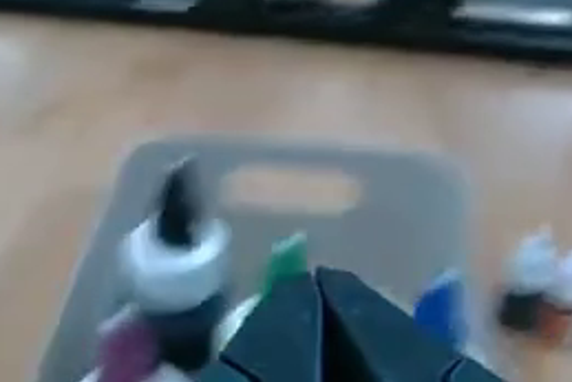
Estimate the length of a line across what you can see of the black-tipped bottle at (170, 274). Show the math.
Actual span ≈ 3.1 cm
Edges: (131, 294), (228, 246)
Span in pixels = sqrt((228 - 131)^2 + (294 - 246)^2) = 108 px
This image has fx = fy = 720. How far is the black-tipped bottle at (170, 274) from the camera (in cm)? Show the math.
Depth = focal length * actual span / span in pixels = 720 * 3.1 / 108 = 20.7 cm
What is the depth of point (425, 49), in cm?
65.7
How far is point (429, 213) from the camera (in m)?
0.319
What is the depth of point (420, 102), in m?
0.556
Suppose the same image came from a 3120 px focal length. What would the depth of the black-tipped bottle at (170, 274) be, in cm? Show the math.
Depth = focal length * actual span / span in pixels = 3120 * 3.1 / 108 = 89.6 cm
